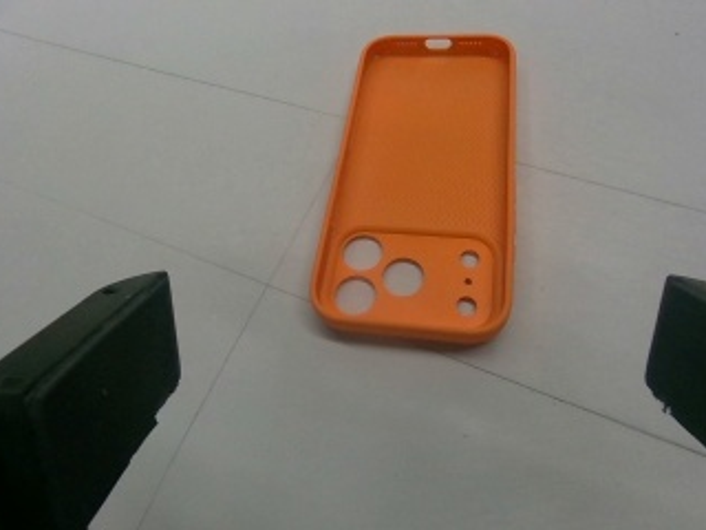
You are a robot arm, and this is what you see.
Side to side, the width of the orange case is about 7.8 cm.
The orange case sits 20.9 cm from the camera.
